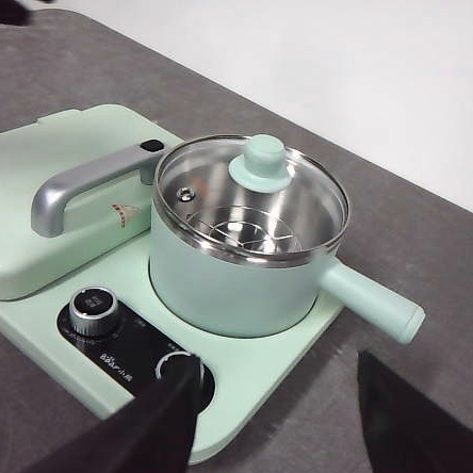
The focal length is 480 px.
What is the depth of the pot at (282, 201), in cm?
42.1
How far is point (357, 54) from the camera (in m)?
0.715
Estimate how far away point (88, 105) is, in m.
0.702
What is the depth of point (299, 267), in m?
0.345
